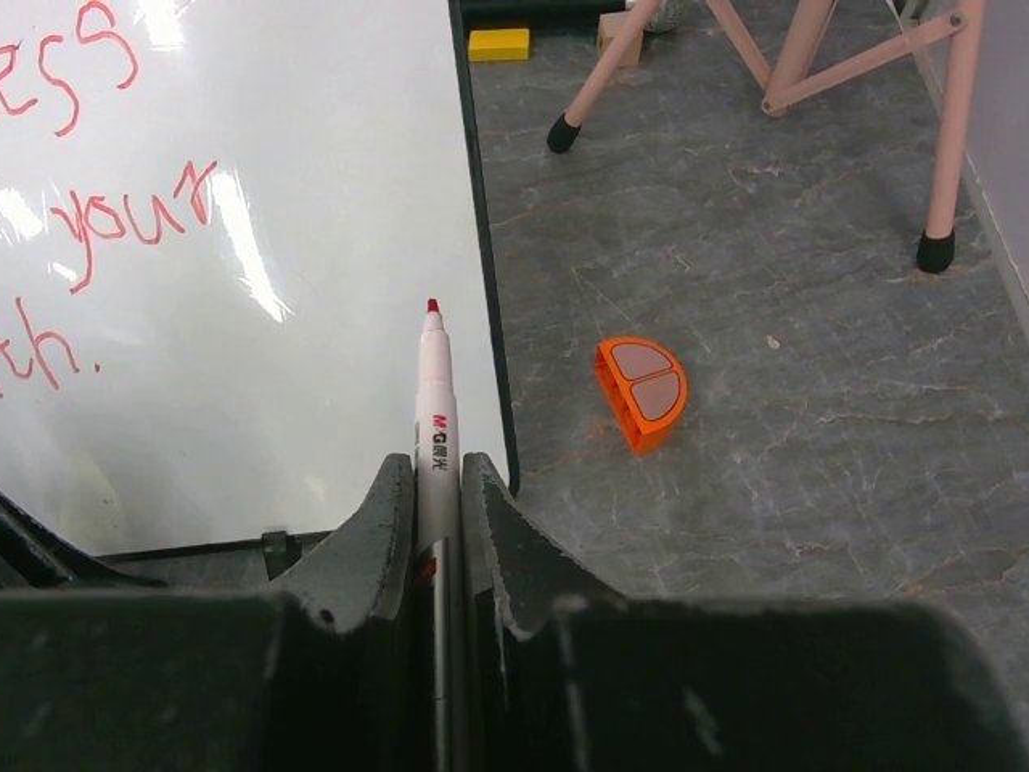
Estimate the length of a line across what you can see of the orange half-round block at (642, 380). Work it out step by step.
Physical span ≈ 6.3 cm
Endpoints: (622, 337), (668, 433)
Span in pixels = √((668 - 622)² + (433 - 337)²) = 106 px
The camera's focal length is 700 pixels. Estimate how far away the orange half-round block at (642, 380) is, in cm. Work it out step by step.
Depth = focal length × physical span / span in pixels = 700 × 6.3 / 106 = 41.6 cm
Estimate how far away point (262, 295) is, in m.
0.336
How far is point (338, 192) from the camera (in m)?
0.320
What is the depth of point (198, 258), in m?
0.331
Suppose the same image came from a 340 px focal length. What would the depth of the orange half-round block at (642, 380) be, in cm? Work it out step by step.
Depth = focal length × physical span / span in pixels = 340 × 6.3 / 106 = 20.2 cm
